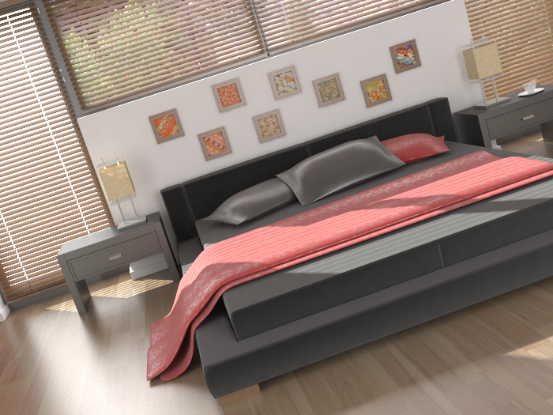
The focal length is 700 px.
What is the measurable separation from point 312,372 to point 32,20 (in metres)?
3.43

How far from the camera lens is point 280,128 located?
5.06 m

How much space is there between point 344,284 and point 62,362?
1.78 m

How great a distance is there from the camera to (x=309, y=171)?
14.4ft

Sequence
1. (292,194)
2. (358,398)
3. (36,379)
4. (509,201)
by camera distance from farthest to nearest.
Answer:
(292,194) → (36,379) → (509,201) → (358,398)

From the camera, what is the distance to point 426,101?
5.23 meters

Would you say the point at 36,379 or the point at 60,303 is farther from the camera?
the point at 60,303

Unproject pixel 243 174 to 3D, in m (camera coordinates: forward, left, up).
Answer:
(4.88, 0.23, 0.23)

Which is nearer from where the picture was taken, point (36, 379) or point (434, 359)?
point (434, 359)

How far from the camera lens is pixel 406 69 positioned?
515 centimetres

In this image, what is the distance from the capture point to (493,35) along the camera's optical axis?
218 inches

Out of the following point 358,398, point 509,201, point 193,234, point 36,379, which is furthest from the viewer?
point 193,234

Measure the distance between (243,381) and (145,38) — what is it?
3180 mm

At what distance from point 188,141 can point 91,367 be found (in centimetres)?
191

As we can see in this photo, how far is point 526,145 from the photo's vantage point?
5.43 meters

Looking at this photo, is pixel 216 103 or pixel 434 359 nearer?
pixel 434 359

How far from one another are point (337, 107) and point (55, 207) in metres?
2.19

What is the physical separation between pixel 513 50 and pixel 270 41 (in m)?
1.97

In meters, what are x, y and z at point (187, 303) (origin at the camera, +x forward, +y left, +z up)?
(3.32, 0.42, -0.46)

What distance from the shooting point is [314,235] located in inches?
132

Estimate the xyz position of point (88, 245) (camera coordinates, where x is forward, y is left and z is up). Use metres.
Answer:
(4.51, 1.22, -0.25)

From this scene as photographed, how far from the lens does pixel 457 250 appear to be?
2.95m

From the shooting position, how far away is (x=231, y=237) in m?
4.05
